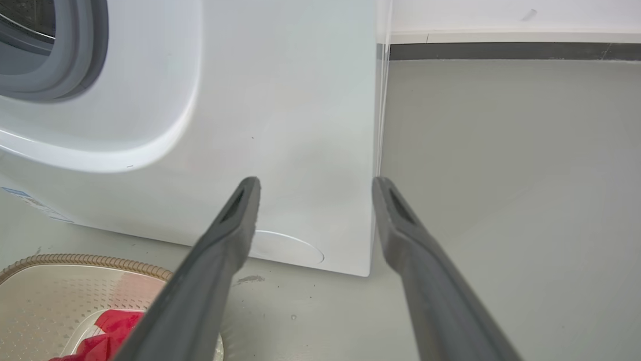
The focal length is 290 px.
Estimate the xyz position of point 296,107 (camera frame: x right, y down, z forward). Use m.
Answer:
(-0.015, -0.045, 0.171)

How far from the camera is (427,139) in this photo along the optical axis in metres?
0.568

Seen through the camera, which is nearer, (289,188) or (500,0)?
(289,188)

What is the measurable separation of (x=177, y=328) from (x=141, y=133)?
251 mm

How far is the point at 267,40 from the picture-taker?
0.138 meters

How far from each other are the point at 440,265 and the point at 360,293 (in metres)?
0.364

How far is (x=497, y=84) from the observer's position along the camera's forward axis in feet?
2.075

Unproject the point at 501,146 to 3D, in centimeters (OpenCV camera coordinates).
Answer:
(33.6, -6.3, 53.0)

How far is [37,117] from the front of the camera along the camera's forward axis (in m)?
0.273

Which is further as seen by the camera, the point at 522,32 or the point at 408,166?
the point at 522,32

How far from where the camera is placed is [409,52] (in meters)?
0.723

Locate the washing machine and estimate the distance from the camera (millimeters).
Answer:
[267, 79], 157 millimeters

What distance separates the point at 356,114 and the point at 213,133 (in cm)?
10.7

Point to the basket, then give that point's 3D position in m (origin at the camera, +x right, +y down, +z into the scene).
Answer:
(70, 260), at (-0.301, 0.097, 0.327)

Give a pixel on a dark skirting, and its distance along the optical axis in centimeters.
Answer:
[521, 50], 65.7 centimeters

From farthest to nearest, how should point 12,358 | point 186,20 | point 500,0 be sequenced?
point 500,0 → point 12,358 → point 186,20

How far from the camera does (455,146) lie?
54.6cm

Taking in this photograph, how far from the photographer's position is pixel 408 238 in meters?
0.082

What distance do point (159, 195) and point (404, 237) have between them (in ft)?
1.020

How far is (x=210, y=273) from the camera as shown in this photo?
0.071 m
